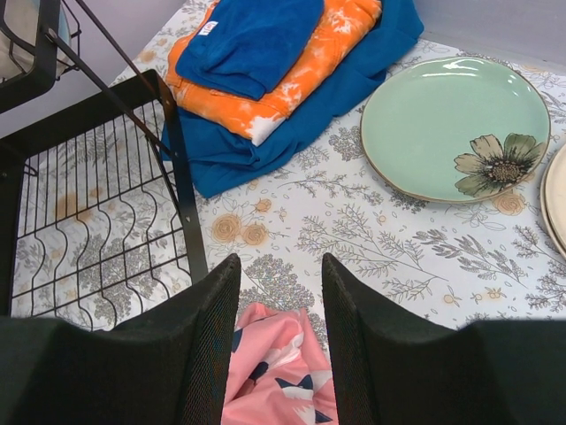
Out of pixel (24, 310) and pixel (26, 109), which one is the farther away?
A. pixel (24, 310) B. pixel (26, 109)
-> B. pixel (26, 109)
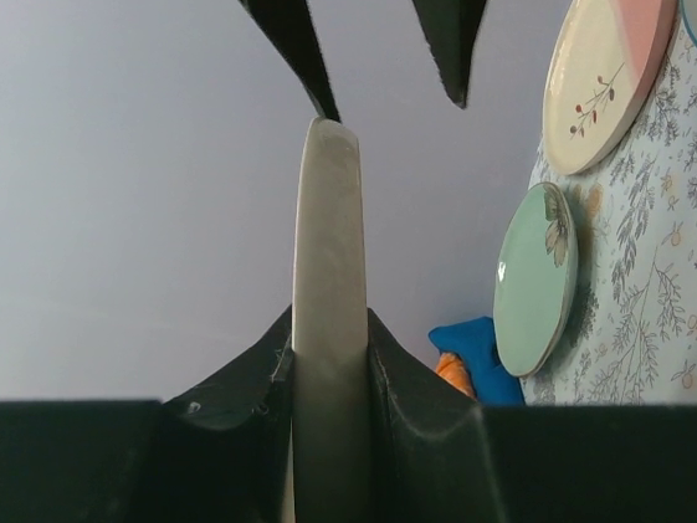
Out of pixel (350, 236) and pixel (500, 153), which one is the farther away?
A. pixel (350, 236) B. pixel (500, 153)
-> B. pixel (500, 153)
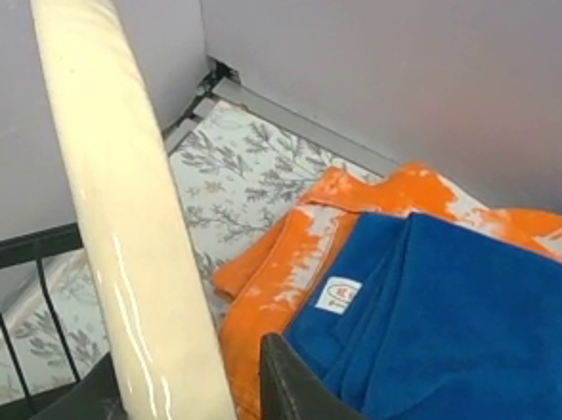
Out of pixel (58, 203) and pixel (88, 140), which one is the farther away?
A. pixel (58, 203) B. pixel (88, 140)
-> A. pixel (58, 203)
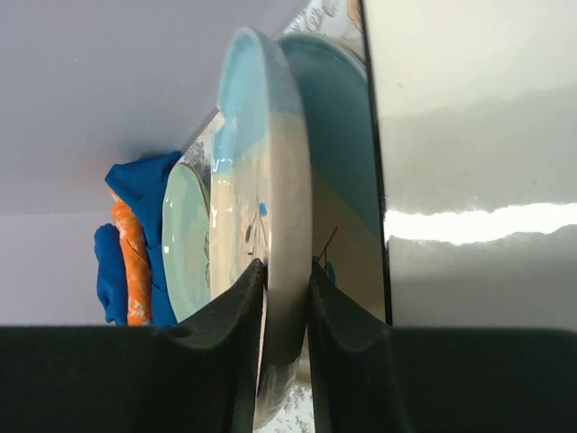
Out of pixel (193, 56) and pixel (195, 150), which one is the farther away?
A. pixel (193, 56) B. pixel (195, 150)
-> B. pixel (195, 150)
